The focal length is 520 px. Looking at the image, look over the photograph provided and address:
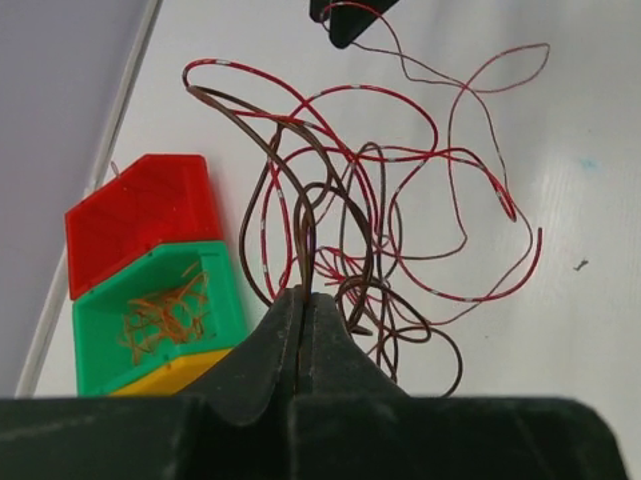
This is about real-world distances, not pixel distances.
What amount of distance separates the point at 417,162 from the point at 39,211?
1.731 feet

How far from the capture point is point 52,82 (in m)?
0.719

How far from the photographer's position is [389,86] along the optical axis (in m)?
0.539

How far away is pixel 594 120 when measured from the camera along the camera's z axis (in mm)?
426

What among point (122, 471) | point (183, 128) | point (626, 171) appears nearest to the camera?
point (122, 471)

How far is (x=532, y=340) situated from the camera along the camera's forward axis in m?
0.403

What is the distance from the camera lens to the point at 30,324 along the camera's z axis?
72.0cm

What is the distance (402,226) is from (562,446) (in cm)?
46.0

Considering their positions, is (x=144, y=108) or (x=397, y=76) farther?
(x=144, y=108)

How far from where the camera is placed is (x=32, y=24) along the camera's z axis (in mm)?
688

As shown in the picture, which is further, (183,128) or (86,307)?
(183,128)

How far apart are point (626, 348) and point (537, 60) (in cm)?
26.0

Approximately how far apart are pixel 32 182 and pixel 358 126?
460 millimetres

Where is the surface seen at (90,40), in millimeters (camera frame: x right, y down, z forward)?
(-334, -290, 760)

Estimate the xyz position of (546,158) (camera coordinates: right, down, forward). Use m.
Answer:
(0.191, -0.069, 0.436)

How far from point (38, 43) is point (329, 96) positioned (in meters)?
0.417

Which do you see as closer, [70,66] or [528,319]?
[528,319]

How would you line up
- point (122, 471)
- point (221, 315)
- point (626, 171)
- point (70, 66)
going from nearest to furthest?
point (122, 471)
point (626, 171)
point (221, 315)
point (70, 66)

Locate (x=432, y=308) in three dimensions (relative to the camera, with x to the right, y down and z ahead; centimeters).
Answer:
(9.6, 6.0, 45.0)

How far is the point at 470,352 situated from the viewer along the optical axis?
42.3 cm

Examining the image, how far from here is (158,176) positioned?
23.91 inches

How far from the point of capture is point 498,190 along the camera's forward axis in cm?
45.0

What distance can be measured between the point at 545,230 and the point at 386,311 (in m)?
0.150
